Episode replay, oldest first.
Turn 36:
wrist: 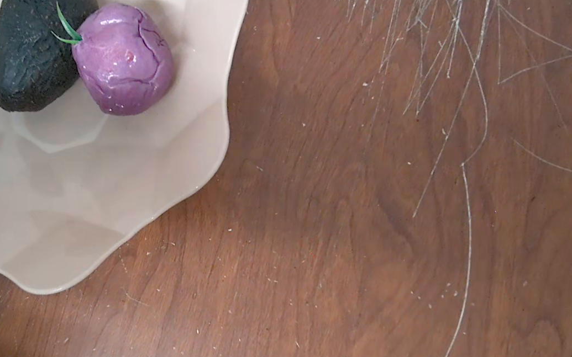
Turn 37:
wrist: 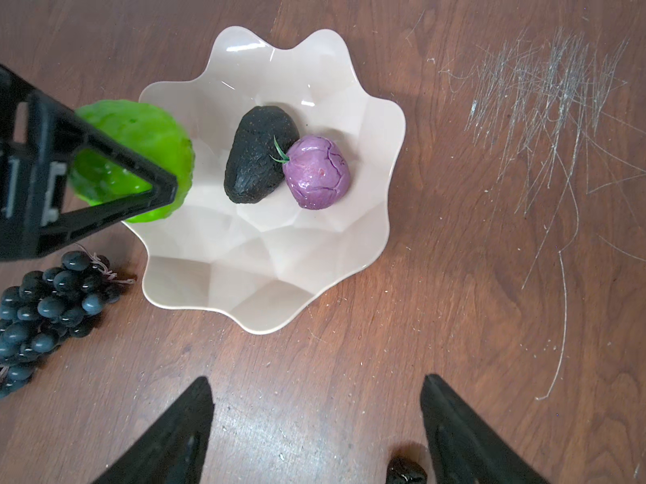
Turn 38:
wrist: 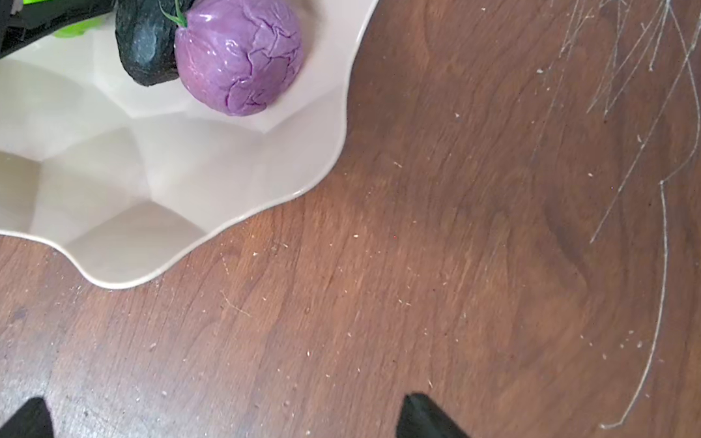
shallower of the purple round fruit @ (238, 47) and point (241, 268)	The purple round fruit @ (238, 47).
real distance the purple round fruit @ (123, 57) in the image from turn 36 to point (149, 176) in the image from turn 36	0.062 meters.
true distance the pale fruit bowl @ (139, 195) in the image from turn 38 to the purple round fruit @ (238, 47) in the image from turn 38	0.092 meters.
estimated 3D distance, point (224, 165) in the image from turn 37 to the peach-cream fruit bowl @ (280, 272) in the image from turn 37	0.133 meters.
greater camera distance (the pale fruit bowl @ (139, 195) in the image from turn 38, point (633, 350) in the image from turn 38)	Point (633, 350) in the image from turn 38.
